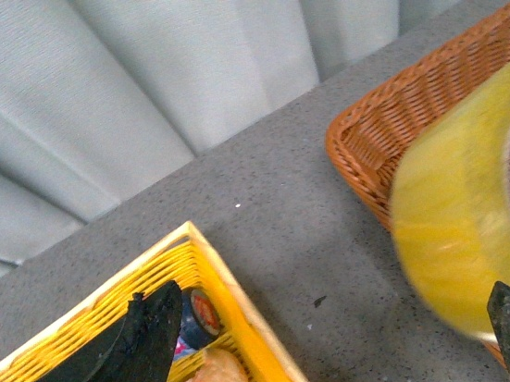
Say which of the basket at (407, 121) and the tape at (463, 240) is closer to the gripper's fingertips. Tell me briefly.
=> Should be the tape.
